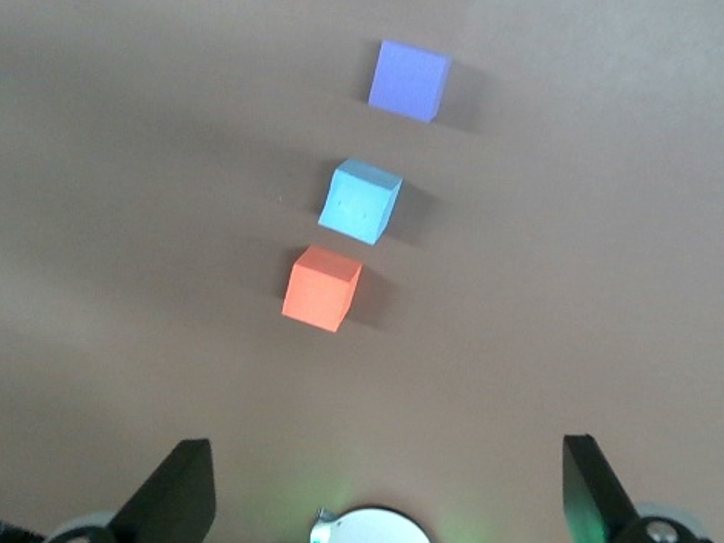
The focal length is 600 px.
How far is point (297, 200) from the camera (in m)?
0.662
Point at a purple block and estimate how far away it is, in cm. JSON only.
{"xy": [408, 82], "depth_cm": 54.7}
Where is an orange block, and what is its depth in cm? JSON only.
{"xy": [320, 286], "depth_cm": 62.3}
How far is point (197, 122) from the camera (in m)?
0.652
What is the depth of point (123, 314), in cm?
73.9
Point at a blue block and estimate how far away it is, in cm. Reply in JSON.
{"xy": [362, 199], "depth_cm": 58.8}
